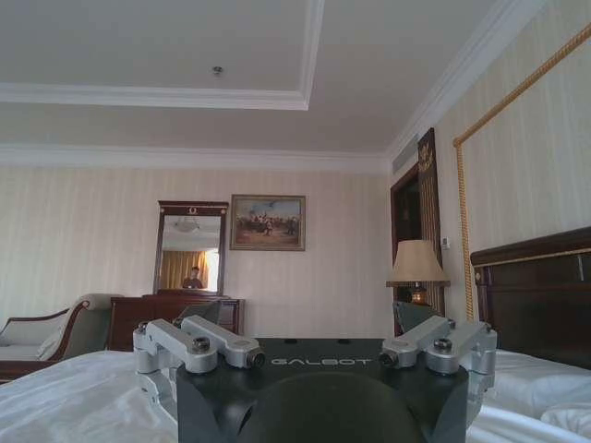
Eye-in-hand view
Q1. is the camera less than 80 centimeters away from point x=568, y=321
A1. No

Q2. What's the z-distance of point x=262, y=255 from the camera?
A2. 382 centimeters

Q3. Give me the depth of point x=574, y=325.
A3. 140 centimeters

Q4. distance camera point x=208, y=62
A4. 266 centimeters

Q5. So how far away from us is point x=75, y=177 in this picture?
A5. 391 centimeters

Q6. Please tell me the depth of point x=379, y=41 as seen from the camera.
A6. 226 centimeters

Q7. Tell me if point x=92, y=141 is nearer to the camera than 200 centimeters.
A7. No

